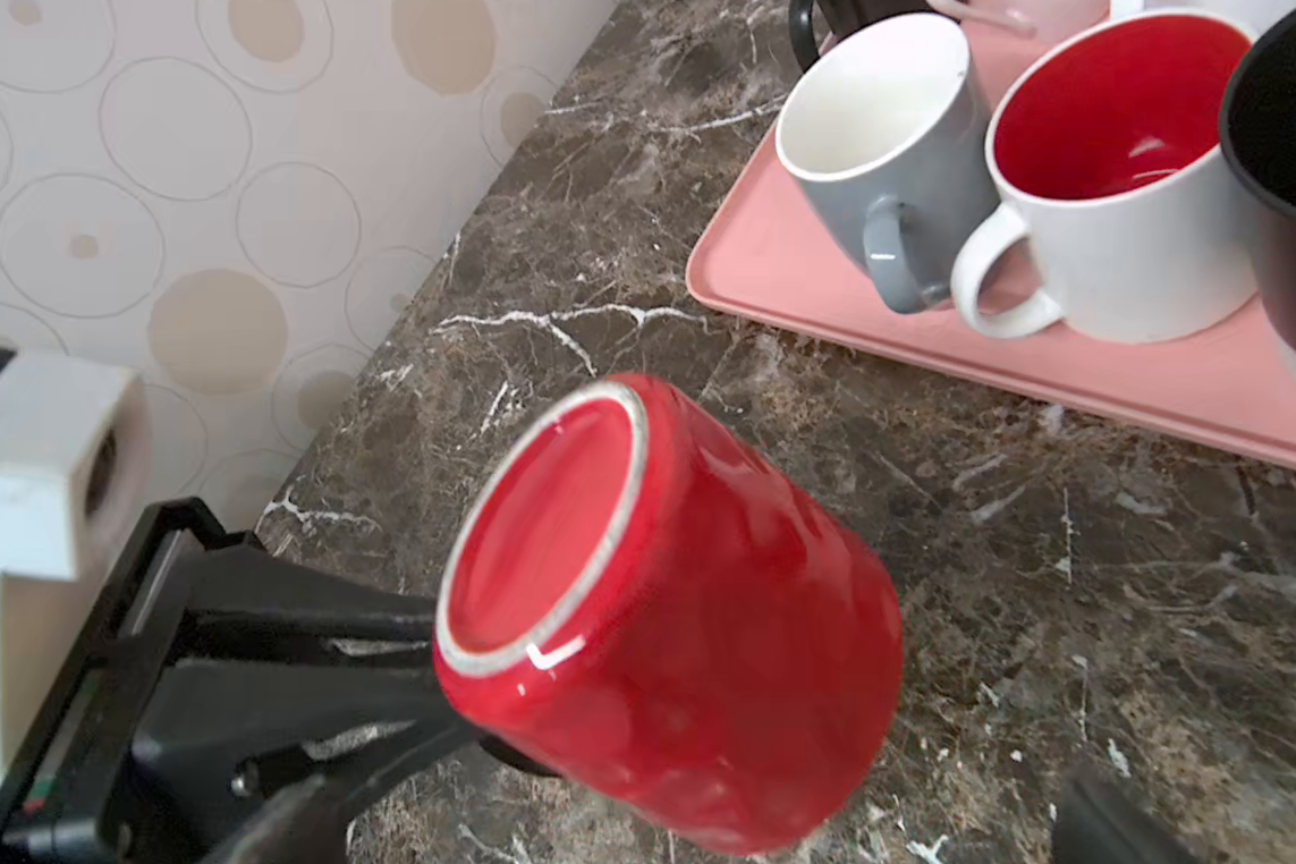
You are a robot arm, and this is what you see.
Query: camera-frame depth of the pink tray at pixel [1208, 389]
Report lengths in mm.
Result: Estimated at 273 mm.
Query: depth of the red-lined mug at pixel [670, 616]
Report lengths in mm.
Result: Estimated at 149 mm.
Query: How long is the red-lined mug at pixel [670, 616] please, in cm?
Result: That's around 11.2 cm.
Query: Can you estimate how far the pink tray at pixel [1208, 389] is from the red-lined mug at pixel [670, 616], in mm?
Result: About 229 mm apart.
